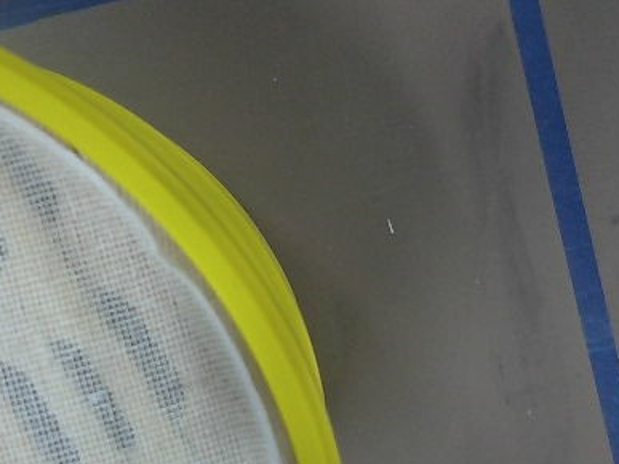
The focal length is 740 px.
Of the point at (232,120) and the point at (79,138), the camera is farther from the point at (232,120).
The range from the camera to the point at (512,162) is 26cm.
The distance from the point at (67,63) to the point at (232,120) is 6cm.
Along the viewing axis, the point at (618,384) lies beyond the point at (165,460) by 10cm.
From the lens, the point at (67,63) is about 24cm away.
